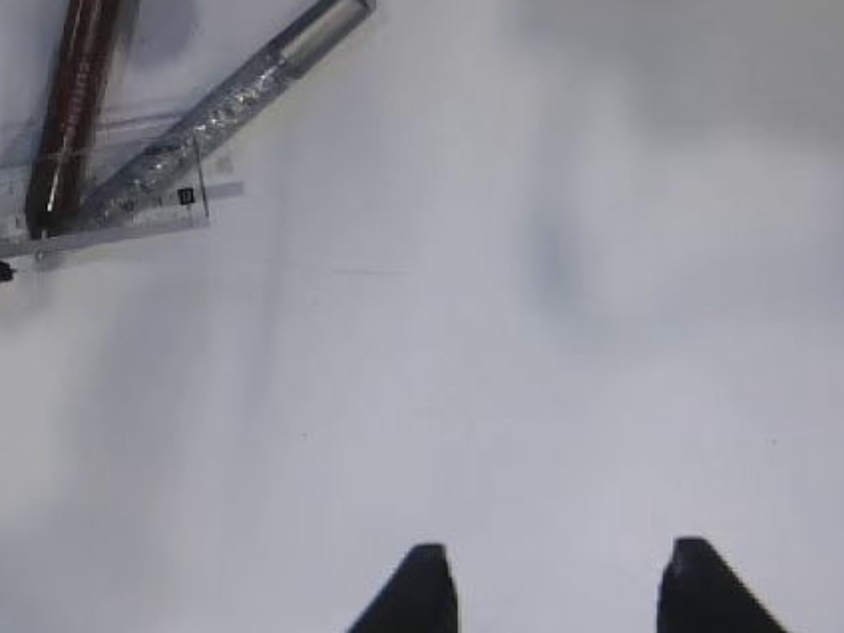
Query: The silver glue pen seen at [341, 12] within 100 mm of the fingers' ends?
Result: no
Query: Check whether the red pen seen at [84, 58] sits less than 200 mm away from the jaw tips.
Result: no
